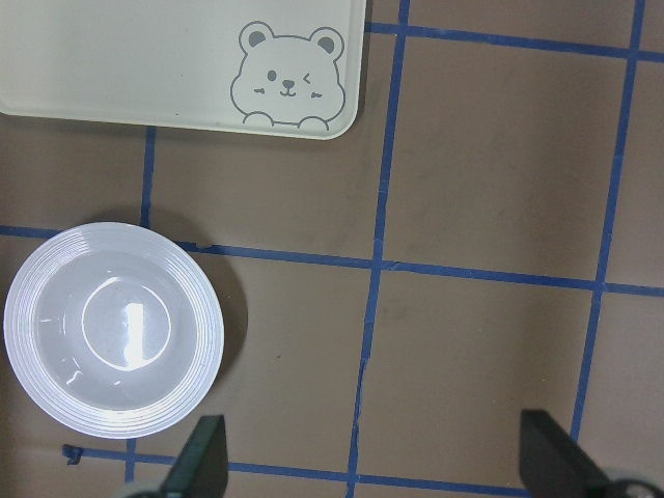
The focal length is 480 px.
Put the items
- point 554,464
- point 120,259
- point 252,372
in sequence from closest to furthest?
point 554,464
point 120,259
point 252,372

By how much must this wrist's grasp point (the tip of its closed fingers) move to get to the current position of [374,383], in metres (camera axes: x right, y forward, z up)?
(0.031, 0.364, -0.088)

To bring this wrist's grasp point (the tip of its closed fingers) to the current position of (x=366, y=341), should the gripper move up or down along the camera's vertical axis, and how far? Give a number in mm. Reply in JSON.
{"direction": "down", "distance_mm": 42}

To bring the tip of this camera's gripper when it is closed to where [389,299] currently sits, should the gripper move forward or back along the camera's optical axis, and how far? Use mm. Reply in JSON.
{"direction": "forward", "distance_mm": 354}

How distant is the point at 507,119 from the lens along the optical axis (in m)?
0.493

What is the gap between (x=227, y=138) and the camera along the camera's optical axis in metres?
0.495

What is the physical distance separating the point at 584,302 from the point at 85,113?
0.556 meters

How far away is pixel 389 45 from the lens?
48.5 centimetres

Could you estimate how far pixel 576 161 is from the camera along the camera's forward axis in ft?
1.633

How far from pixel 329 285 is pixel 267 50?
0.248m

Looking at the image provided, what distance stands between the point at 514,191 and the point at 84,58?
18.03 inches

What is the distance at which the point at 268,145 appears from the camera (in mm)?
496

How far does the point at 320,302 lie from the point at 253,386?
0.118 metres

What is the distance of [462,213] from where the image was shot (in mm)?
504

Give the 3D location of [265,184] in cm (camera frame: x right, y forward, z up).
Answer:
(-7.2, 50.0, 6.7)

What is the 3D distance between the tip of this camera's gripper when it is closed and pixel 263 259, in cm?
36.3

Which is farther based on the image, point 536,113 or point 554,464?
point 536,113

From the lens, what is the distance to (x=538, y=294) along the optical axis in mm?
513

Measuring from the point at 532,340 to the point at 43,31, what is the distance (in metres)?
0.598

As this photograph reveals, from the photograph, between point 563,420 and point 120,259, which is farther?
point 563,420

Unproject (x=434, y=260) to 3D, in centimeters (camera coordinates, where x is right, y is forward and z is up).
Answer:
(10.5, 50.9, -1.3)

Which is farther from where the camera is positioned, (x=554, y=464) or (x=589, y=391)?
(x=589, y=391)

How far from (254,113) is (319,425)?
0.340 m

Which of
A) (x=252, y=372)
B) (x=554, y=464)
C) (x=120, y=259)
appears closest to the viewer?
(x=554, y=464)

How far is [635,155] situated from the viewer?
497 millimetres

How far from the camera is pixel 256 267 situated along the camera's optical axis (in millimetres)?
510

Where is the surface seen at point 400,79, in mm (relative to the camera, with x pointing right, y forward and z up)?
(68, 489, 172)
